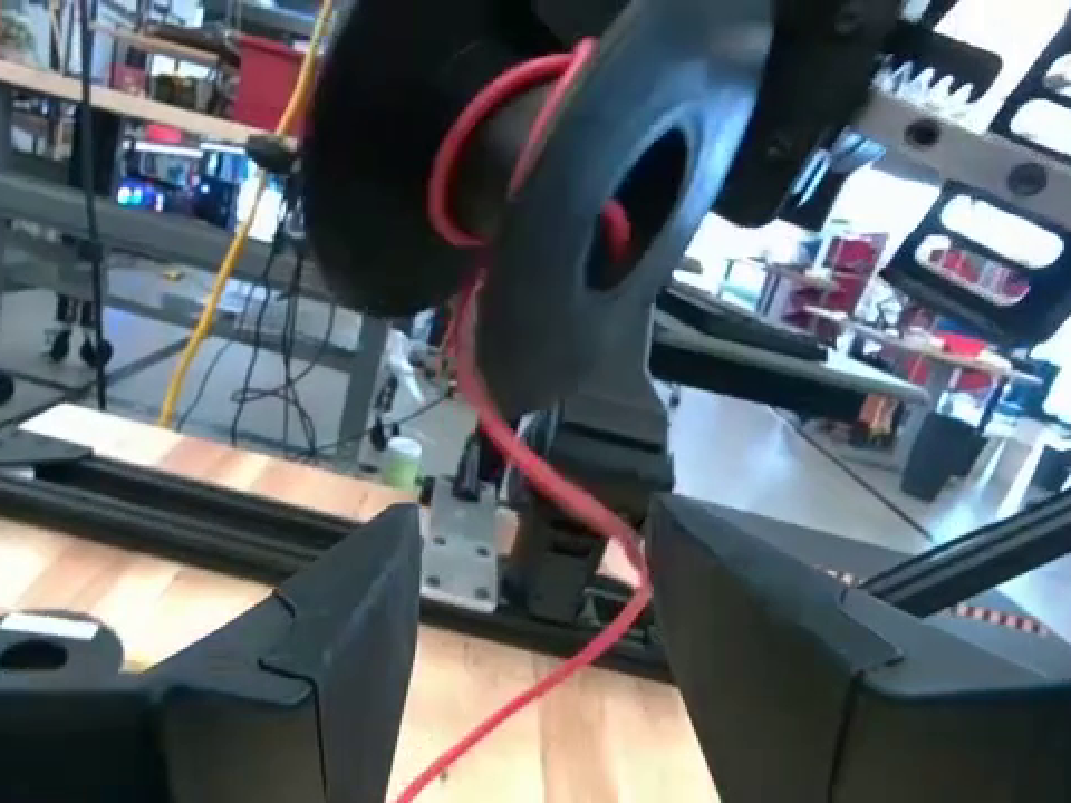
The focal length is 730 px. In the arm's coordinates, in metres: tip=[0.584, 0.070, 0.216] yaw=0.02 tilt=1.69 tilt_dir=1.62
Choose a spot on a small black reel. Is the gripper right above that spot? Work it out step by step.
Small black reel: pixel (411, 201)
Spot straight below the gripper: (530, 534)
Gap right in the image ≈ -0.029 m
Gap up in the image ≈ 0.009 m
Image right, in the arm's axes = (cos(yaw), sin(yaw)) = (cos(0.02), sin(0.02)) = (1.000, 0.020)
Image up, in the arm's axes = (-sin(yaw), cos(yaw)) = (-0.020, 1.000)
Move = gap right × image right + gap up × image up = -0.029 × (1.000, 0.020) + 0.009 × (-0.020, 1.000) = (-0.029, 0.008) m
New position = tip + move = (0.584, 0.070) + (-0.029, 0.008) = (0.555, 0.078) m
Distance to move = √((-0.029)² + 0.008²) = 0.030 m
Lined up (within 0.02 m)? 0.030 ≥ 0.02, so no
